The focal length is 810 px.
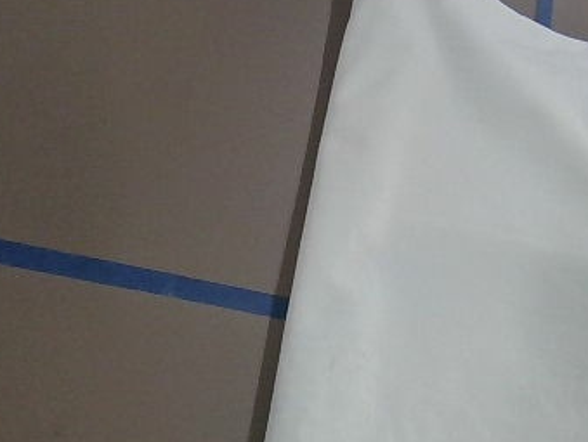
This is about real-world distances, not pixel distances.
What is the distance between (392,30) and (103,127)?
0.149m

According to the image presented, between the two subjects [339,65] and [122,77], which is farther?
[339,65]

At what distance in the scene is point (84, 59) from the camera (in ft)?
1.183

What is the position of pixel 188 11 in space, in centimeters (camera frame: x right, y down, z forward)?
(-4.8, -9.6, 37.9)

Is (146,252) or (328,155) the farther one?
(328,155)

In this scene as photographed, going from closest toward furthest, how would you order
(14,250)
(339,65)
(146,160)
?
(14,250) → (146,160) → (339,65)

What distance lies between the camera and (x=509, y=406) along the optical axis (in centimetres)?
36.6

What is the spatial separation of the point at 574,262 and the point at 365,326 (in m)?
0.117

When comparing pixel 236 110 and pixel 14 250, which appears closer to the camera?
pixel 14 250

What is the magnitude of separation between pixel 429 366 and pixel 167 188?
0.141 metres

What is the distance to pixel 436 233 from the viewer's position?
14.93 inches

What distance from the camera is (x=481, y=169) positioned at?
1.301 feet

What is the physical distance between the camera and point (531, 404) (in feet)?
1.210

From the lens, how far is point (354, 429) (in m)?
0.346

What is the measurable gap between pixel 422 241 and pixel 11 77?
194mm

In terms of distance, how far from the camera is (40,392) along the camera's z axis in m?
0.322

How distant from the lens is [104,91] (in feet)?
1.180

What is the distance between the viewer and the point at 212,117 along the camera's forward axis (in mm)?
369

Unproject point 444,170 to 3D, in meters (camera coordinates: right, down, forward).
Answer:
(0.073, -0.024, 0.390)

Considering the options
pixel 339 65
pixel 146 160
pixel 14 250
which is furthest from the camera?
pixel 339 65

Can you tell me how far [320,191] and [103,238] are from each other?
9.8 cm

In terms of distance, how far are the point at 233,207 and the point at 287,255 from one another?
0.032 m

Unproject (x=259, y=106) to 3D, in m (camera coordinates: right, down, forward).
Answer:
(-0.016, -0.052, 0.376)
